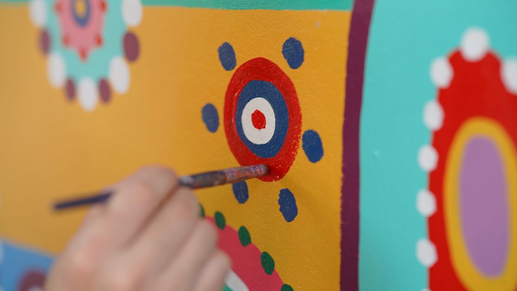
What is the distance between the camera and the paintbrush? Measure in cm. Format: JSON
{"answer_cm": 51.9}
